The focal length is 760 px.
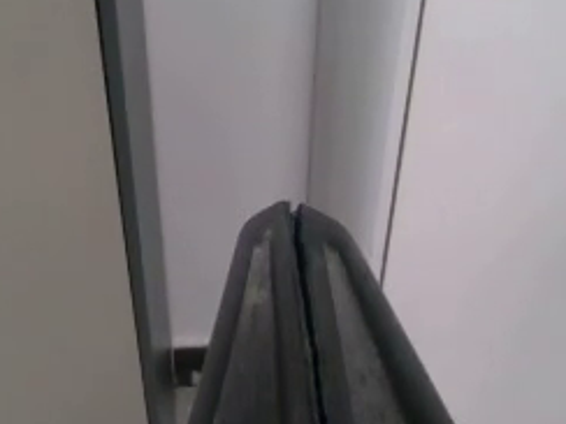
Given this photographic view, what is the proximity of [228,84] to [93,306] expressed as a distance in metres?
0.327

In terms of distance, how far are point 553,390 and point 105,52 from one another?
0.525 metres

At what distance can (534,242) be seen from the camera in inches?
23.97

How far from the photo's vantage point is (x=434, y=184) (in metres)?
0.555

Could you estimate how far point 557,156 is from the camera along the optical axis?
0.559m

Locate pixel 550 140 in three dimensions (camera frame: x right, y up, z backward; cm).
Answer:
(18.2, 4.9, -54.9)

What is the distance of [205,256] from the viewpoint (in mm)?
960

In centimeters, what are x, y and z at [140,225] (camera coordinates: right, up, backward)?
(-10.4, -1.0, -54.4)

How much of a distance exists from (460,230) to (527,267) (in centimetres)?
7.8

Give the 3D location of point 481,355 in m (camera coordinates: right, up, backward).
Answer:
(0.172, -0.128, -0.686)

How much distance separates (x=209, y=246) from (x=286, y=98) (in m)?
0.220

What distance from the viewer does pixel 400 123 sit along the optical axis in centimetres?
52.2

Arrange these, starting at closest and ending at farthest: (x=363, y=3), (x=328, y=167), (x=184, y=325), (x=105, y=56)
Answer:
(x=105, y=56) → (x=363, y=3) → (x=328, y=167) → (x=184, y=325)

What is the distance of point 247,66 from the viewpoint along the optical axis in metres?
0.812

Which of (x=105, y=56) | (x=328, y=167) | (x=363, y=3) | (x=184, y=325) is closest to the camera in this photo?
(x=105, y=56)

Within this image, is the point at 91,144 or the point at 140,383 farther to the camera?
the point at 140,383

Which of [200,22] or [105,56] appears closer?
[105,56]

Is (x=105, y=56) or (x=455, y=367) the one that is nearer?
(x=105, y=56)

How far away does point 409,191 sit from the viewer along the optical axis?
55.3cm

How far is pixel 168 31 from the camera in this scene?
0.777m

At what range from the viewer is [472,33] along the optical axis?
1.603 ft

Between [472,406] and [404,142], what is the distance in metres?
0.320

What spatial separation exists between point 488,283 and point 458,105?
6.90 inches
